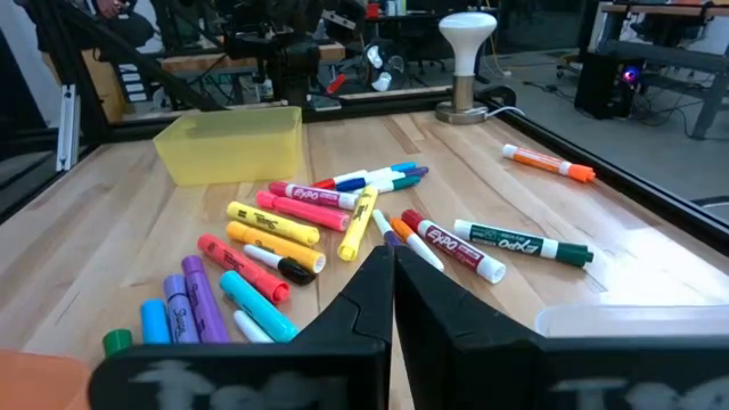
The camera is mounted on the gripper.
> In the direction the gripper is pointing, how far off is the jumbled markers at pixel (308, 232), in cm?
Approximately 23.6 centimetres.
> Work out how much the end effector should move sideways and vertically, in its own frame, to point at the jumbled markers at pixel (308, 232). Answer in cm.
Left by 6.4 centimetres, down by 10.0 centimetres.
